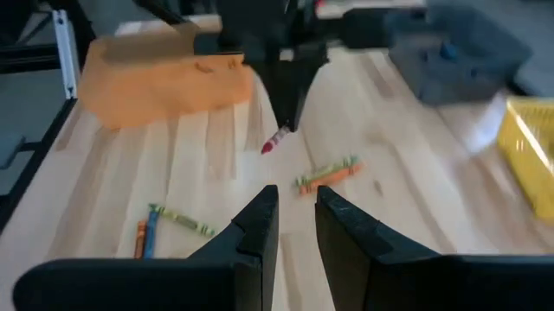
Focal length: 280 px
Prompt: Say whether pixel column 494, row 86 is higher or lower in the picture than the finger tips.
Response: higher

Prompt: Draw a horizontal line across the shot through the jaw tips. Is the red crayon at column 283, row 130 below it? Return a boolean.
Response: false

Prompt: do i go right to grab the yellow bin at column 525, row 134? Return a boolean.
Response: true

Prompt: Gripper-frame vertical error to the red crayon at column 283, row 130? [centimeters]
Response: down: 2.2

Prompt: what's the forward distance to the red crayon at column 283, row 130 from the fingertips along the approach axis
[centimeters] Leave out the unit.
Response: 17.7

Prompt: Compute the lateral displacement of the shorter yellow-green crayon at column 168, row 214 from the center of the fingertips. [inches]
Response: left: 5.3

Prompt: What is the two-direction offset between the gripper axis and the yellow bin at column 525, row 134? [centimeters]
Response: right: 27.6, then down: 3.6

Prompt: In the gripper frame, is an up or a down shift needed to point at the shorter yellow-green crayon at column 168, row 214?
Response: down

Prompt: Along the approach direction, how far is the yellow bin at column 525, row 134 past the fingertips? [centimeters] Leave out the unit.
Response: 21.1

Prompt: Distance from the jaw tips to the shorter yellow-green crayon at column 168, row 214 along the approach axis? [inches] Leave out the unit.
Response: 7.2

